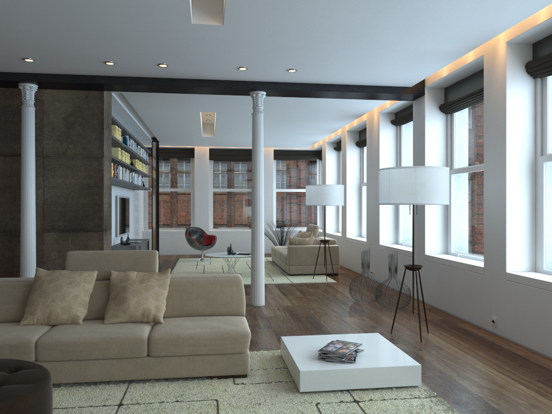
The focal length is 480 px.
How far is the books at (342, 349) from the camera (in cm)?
367.4
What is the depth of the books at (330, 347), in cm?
368.6
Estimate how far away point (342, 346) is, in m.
3.669
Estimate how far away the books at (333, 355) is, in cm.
368.6
